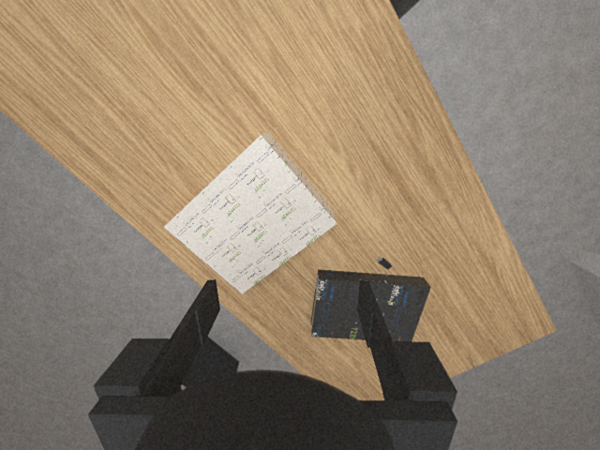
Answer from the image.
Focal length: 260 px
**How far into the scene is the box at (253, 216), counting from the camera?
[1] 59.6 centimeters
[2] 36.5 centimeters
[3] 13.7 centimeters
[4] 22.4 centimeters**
[2] 36.5 centimeters

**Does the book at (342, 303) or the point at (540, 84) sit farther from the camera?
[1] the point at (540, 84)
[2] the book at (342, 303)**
[1] the point at (540, 84)

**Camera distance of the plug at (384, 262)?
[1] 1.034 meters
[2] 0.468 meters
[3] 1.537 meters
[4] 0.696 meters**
[2] 0.468 meters

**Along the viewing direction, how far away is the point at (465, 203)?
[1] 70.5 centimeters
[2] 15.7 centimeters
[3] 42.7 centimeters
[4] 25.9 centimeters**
[3] 42.7 centimeters

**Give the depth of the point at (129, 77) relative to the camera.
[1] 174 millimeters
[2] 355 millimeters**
[2] 355 millimeters

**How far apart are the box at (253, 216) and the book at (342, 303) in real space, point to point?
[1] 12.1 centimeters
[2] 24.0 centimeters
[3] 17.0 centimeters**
[2] 24.0 centimeters

